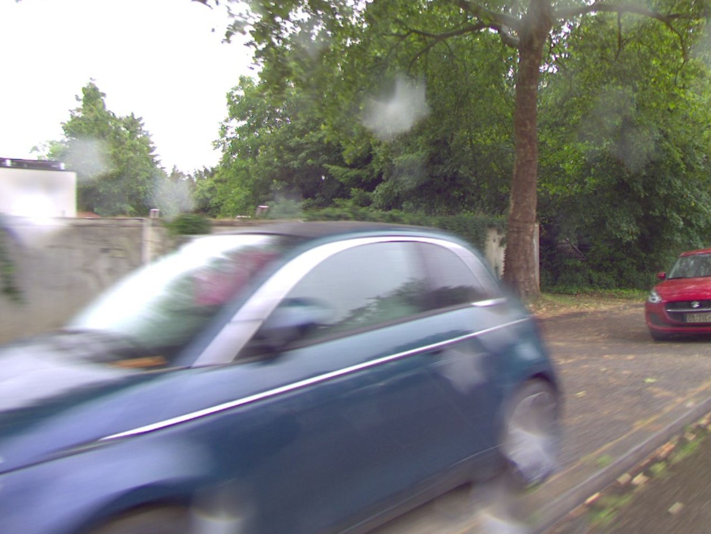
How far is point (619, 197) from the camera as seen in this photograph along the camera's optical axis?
19.2 metres

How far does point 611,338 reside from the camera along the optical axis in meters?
9.22

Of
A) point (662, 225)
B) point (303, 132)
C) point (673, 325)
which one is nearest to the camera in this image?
point (673, 325)

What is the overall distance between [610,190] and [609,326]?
33.3 ft

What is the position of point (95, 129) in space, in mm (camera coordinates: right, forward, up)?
(-18814, 40471, 9589)

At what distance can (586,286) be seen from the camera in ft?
65.9

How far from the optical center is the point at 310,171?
32.2 meters

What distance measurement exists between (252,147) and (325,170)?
229 inches

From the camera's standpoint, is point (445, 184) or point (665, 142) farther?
point (445, 184)

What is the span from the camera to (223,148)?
35.7 m

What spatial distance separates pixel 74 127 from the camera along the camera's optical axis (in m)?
39.4

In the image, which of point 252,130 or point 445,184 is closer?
point 445,184

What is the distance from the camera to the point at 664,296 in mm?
8545

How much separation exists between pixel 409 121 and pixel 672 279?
13.7m

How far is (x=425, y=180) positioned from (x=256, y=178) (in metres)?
11.3

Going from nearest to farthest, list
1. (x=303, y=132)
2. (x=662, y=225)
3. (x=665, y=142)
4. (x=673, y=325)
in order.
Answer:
(x=673, y=325) < (x=665, y=142) < (x=662, y=225) < (x=303, y=132)

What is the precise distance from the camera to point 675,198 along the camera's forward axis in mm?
18685

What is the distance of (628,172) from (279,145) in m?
19.4

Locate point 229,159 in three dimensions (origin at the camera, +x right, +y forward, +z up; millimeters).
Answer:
(-8355, 37116, 6845)

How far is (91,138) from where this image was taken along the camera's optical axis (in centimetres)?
4052

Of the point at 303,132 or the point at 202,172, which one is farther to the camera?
the point at 202,172

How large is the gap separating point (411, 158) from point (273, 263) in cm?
2061

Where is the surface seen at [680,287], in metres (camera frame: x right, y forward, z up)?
(5.03, 8.71, -0.30)
